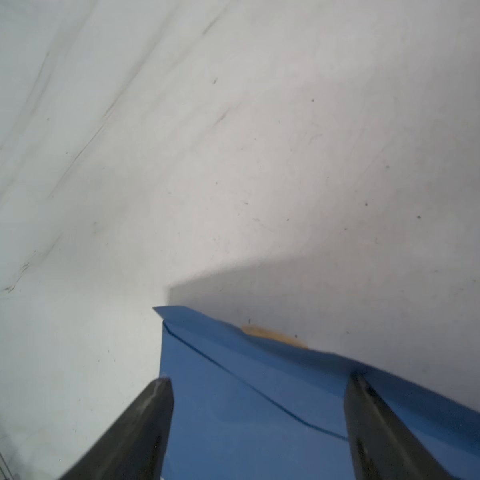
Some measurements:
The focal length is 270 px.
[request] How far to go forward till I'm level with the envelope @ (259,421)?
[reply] Roughly 2.8 cm
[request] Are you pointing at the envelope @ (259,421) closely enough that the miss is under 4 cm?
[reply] Nope
